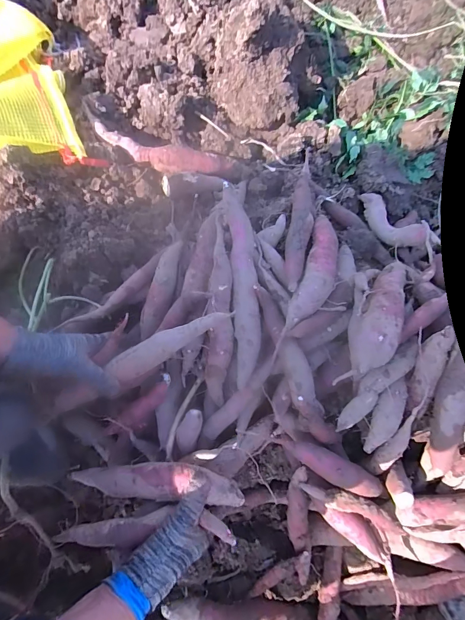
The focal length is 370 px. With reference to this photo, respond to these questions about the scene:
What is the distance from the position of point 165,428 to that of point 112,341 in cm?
13.0

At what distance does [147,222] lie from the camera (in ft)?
1.847

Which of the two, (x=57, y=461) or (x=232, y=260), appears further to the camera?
(x=57, y=461)

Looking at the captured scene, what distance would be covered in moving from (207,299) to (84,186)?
11.22 inches

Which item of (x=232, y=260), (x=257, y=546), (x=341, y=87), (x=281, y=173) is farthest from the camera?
(x=341, y=87)

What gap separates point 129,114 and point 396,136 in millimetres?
515

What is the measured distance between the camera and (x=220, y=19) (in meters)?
0.746

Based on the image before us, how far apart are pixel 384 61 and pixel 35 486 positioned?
1.005 metres

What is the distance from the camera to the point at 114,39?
78.4 centimetres

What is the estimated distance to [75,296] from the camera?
52.1cm

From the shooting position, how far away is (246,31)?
1.900 feet

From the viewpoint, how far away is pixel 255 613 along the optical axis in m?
0.472

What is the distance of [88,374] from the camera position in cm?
41.9

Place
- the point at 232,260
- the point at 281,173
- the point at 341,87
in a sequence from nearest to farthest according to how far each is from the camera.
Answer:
1. the point at 232,260
2. the point at 281,173
3. the point at 341,87

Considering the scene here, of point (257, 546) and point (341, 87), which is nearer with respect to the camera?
point (257, 546)

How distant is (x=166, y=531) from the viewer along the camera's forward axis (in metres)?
0.372

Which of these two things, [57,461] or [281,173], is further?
[281,173]

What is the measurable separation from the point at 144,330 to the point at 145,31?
0.678m

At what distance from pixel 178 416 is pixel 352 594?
0.342 meters

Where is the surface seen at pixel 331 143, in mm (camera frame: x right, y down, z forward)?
(170, -288, 635)

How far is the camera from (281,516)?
20.89 inches

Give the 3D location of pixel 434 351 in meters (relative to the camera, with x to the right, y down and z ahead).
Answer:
(0.228, 0.047, 0.416)

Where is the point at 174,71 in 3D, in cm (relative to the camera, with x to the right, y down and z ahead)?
(-11.1, -45.6, 70.2)
